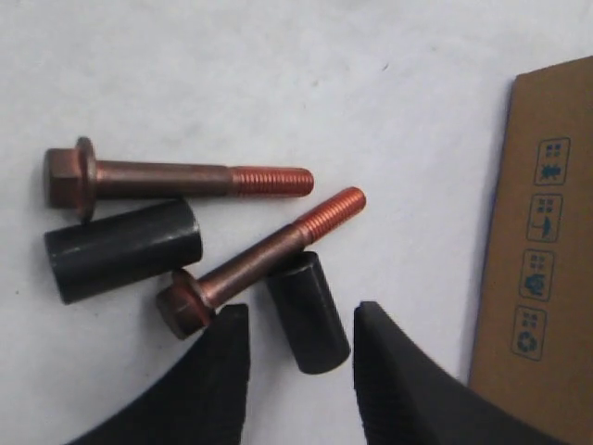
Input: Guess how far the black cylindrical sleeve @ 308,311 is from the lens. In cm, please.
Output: Depth: 13 cm.
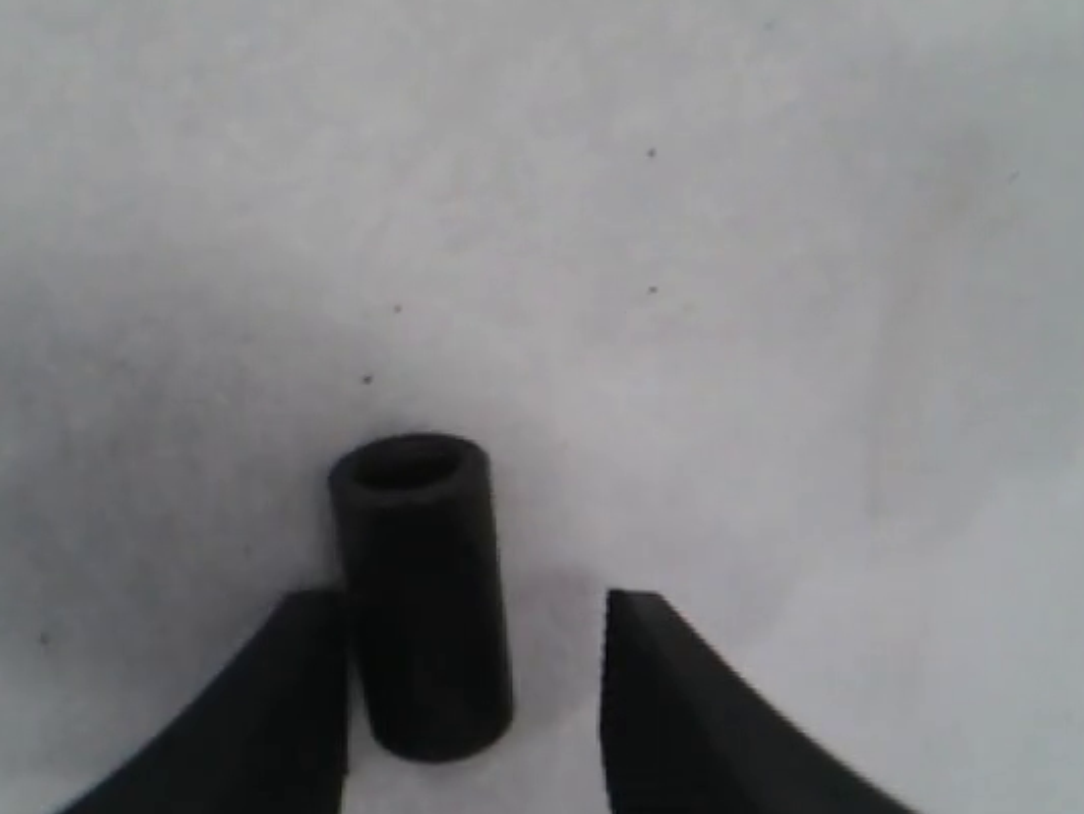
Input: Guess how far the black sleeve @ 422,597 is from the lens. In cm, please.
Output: Depth: 11 cm.
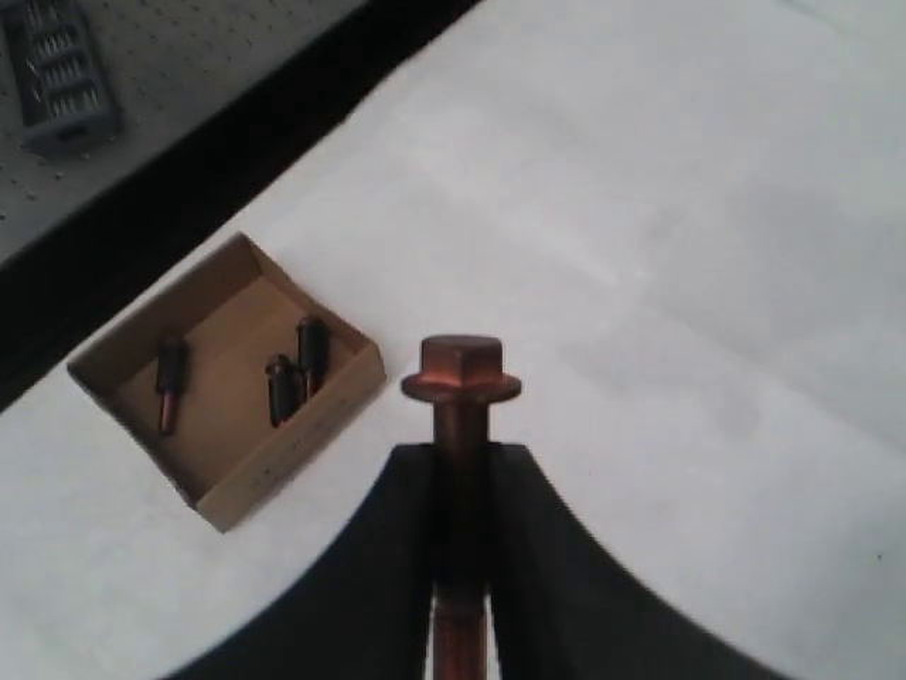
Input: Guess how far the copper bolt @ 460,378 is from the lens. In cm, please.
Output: Depth: 11 cm.
